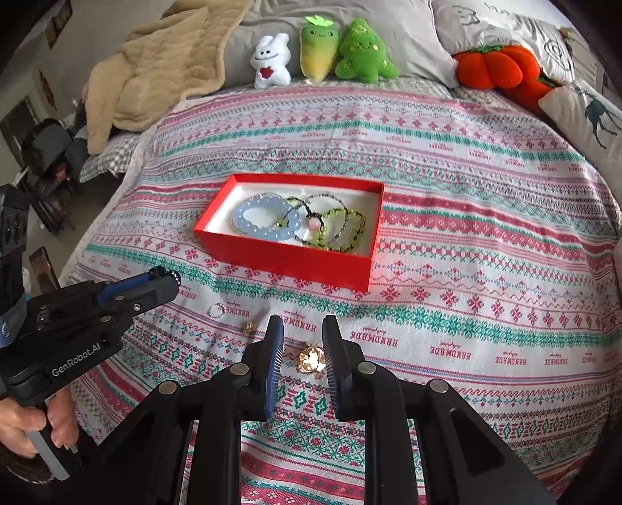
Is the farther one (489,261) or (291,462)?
(489,261)

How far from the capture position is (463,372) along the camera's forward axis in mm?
156

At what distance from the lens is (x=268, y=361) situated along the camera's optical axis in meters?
0.08

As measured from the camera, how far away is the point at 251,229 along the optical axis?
0.23m

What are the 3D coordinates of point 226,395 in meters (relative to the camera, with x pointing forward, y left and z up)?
(0.064, 0.024, -0.042)

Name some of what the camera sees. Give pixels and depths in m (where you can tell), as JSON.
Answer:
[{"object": "orange pumpkin plush", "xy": [497, 68]}, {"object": "patterned bedspread", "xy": [466, 272], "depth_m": 0.202}, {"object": "beige blanket", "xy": [155, 77]}, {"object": "red box", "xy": [280, 260], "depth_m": 0.225}, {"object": "small gold bead", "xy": [248, 328], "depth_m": 0.218}, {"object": "silver ring", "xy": [217, 310]}]

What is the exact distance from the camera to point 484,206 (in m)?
0.23

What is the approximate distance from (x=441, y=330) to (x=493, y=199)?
8.12 inches

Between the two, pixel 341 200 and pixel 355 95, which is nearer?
pixel 341 200

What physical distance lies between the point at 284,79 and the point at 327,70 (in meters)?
0.12

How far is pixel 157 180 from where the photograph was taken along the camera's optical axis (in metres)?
0.41

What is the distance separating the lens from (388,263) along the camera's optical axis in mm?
232

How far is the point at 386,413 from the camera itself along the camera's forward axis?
0.06 metres

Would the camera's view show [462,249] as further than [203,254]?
No

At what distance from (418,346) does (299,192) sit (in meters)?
0.20

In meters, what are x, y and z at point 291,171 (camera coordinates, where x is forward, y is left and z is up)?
(0.320, 0.018, 0.127)

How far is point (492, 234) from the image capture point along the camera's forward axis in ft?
0.69

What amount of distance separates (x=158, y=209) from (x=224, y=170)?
0.430 ft
